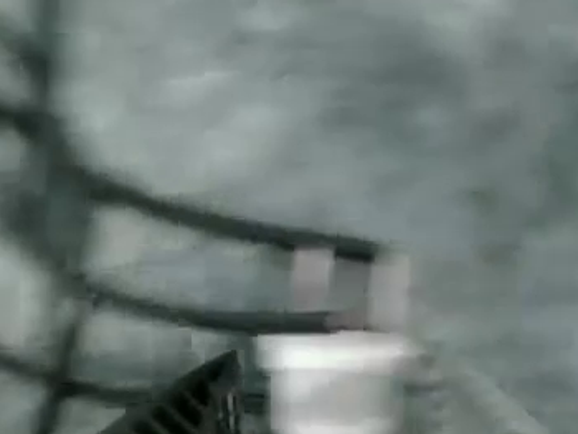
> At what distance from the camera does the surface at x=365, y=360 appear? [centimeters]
About 12.2 cm.
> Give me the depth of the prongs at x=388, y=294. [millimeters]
About 130 mm.
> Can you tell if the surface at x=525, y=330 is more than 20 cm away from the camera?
No.
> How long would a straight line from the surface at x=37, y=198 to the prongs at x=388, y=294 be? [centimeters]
About 6.7 cm.
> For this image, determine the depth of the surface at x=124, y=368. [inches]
About 5.4 in.
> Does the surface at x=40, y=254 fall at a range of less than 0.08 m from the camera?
No.
